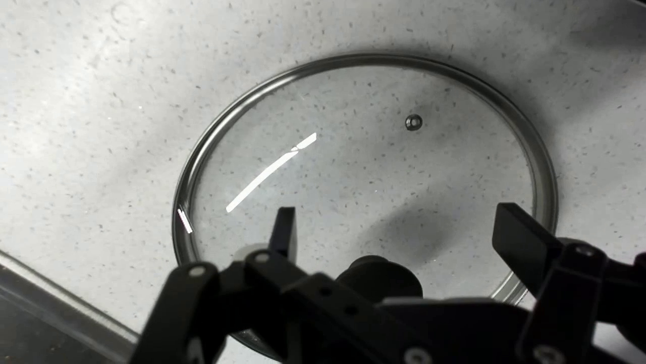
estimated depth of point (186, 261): 0.285 m.
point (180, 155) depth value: 0.252 m.
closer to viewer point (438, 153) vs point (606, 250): Point (438, 153).
